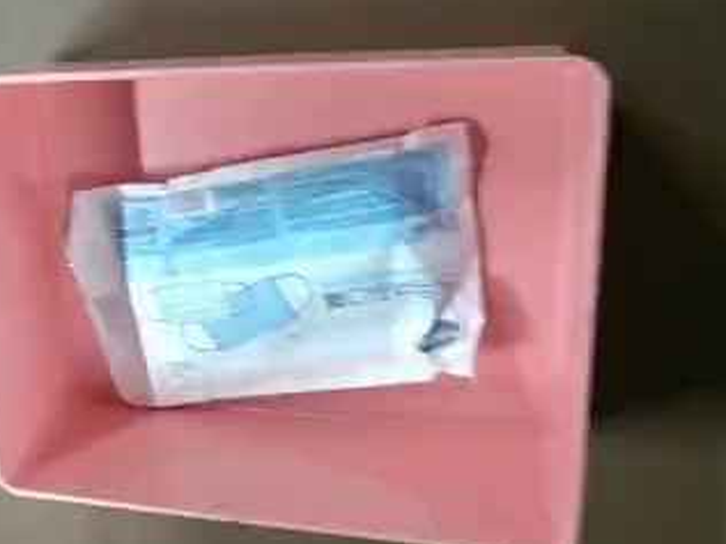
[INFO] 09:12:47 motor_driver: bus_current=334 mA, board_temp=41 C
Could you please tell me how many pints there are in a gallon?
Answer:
There are eight pints in a gallon.
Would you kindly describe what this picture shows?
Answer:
A crinkled blue and white packet with a face mask pictured on it lies inside a pink, open-topped box on a dull, dark surface.
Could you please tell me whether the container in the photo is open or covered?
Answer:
It is open.
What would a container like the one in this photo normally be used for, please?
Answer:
Holding or storing small items.
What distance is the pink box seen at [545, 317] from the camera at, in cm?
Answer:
49.7
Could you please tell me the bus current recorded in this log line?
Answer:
334 mA
